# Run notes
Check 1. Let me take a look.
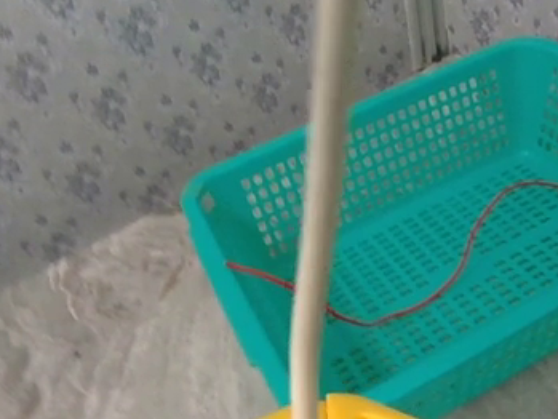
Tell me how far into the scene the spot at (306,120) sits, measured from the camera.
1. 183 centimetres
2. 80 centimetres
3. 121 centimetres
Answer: 2.
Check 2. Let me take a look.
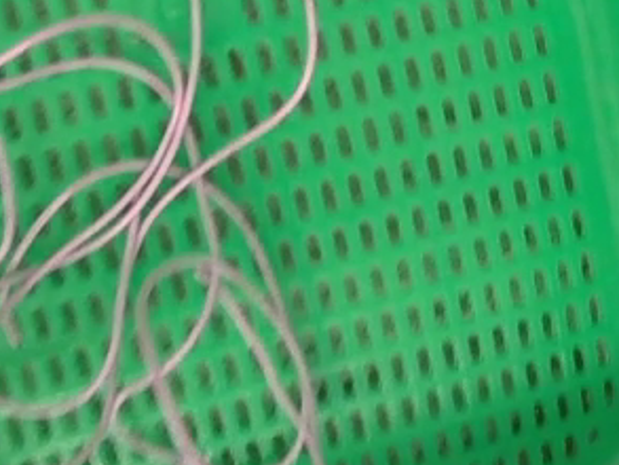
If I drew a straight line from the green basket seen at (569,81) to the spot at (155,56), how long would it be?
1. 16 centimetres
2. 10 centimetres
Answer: 2.
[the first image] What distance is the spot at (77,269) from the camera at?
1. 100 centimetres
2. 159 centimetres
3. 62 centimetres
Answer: 3.
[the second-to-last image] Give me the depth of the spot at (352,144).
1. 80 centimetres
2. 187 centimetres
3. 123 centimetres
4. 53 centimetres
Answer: 4.
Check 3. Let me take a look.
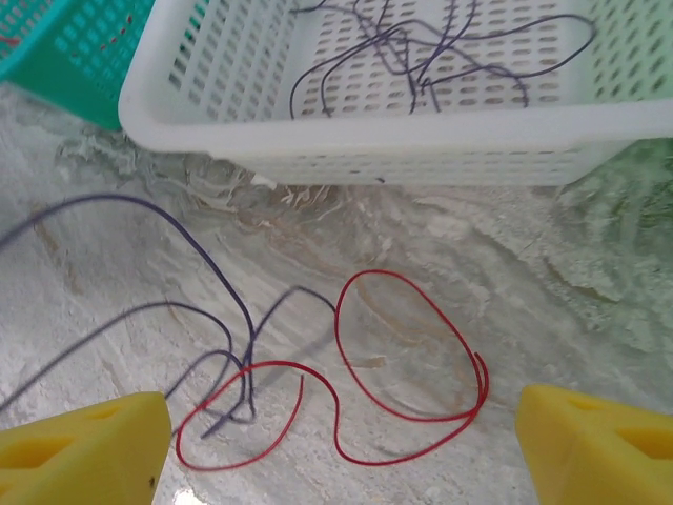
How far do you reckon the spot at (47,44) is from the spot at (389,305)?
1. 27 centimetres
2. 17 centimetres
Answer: 1.
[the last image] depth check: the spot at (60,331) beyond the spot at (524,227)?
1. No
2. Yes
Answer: 2.
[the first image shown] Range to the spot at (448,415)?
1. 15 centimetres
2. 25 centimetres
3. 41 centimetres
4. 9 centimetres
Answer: 3.
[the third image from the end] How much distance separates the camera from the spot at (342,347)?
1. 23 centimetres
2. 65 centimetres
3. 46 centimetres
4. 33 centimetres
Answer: 3.
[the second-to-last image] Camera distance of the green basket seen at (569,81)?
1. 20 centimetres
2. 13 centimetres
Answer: 1.
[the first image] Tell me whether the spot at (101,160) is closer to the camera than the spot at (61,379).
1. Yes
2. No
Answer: 2.
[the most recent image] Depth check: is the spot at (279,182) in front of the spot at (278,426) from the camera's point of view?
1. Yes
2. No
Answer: 2.
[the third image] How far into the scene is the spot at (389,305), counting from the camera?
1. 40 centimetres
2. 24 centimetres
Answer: 2.
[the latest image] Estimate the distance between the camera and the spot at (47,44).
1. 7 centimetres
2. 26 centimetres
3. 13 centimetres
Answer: 2.
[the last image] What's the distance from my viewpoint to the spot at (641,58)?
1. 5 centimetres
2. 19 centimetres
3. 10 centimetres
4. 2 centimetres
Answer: 2.
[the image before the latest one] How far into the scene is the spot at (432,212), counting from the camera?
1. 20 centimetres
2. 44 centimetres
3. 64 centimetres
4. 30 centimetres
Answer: 1.
